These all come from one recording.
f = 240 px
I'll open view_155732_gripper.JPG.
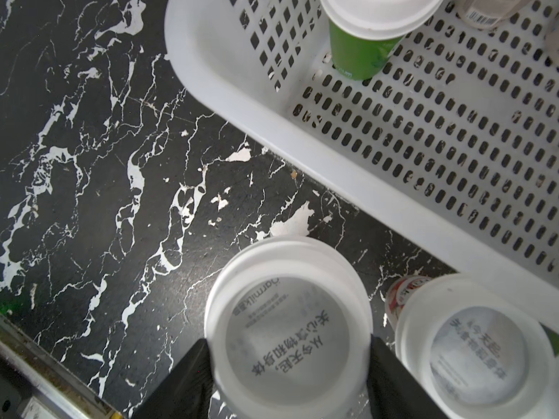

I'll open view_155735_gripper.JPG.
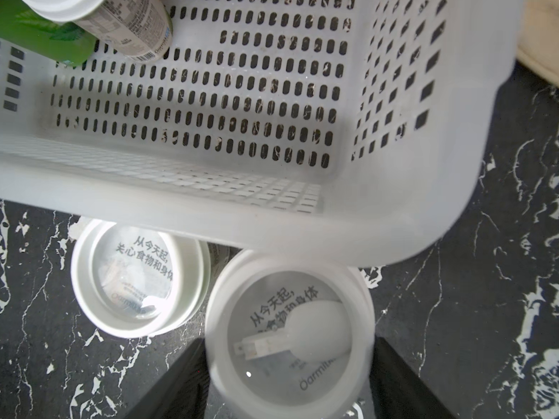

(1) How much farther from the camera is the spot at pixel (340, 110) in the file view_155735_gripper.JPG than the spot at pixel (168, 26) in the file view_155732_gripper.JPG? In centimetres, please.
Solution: 6.6
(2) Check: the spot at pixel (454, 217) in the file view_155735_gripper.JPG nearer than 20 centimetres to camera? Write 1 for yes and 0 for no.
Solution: 1
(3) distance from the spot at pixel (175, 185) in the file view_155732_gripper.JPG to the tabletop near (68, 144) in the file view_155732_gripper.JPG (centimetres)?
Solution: 11.3
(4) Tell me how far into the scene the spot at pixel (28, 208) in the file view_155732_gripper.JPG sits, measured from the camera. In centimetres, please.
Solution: 23.8
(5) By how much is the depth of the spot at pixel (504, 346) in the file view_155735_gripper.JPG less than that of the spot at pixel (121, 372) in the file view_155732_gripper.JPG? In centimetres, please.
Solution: 5.9
